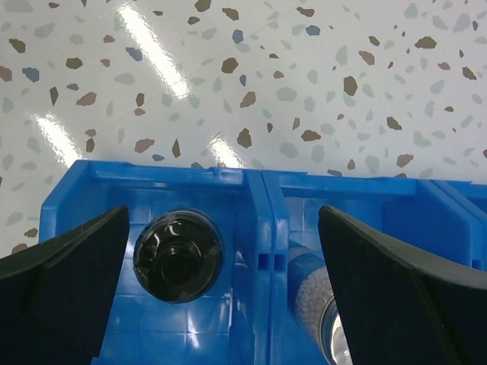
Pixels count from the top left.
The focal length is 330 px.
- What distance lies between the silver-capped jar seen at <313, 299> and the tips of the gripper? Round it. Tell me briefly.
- Close to 10 centimetres.
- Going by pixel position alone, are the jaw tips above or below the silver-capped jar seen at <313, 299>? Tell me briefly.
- The jaw tips appear above the silver-capped jar seen at <313, 299> in the image.
